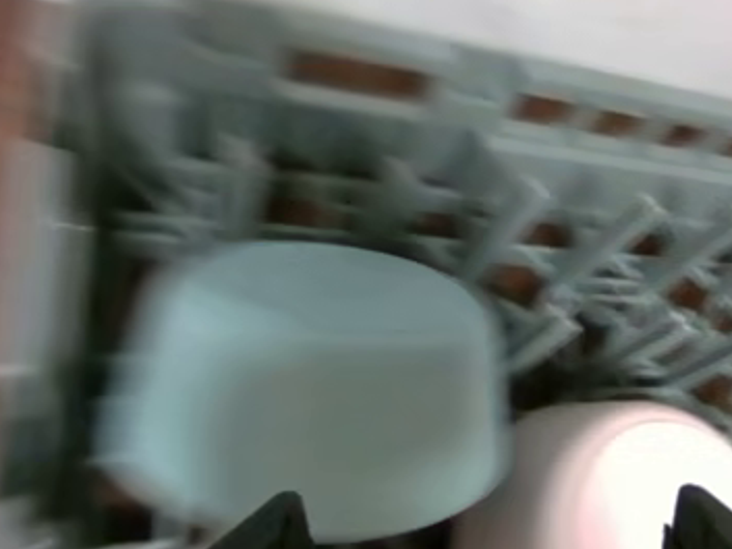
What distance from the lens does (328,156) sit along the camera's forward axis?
31.0cm

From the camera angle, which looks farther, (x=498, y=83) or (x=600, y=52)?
(x=600, y=52)

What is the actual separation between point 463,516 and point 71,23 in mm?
201

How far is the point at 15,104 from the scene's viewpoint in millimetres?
316

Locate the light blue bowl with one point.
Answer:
(314,413)

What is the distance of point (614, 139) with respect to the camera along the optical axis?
30.6cm

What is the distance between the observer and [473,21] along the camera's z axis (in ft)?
1.149

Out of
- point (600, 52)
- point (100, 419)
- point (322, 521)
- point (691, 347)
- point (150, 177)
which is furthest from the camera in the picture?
point (600, 52)

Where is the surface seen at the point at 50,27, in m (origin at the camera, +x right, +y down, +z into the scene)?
(-0.092, -0.073, 0.220)

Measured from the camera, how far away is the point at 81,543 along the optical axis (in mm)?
231

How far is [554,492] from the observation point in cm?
19.7

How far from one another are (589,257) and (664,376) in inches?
2.83

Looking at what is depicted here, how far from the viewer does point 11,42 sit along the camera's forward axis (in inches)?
12.95

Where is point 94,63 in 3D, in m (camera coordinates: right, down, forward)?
(-0.086, -0.068, 0.237)

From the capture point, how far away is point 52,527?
19.7cm

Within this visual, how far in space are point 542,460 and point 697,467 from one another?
0.055 m

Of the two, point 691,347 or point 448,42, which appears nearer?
point 448,42

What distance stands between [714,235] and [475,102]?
0.133m
